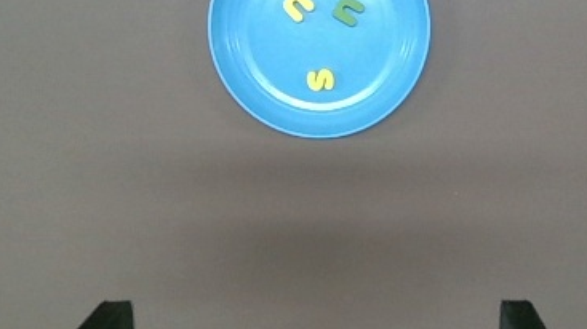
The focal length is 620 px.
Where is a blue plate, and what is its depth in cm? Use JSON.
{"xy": [319, 24], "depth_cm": 56.8}
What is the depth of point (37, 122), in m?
0.58
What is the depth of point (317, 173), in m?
0.59
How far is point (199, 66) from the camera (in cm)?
57.6
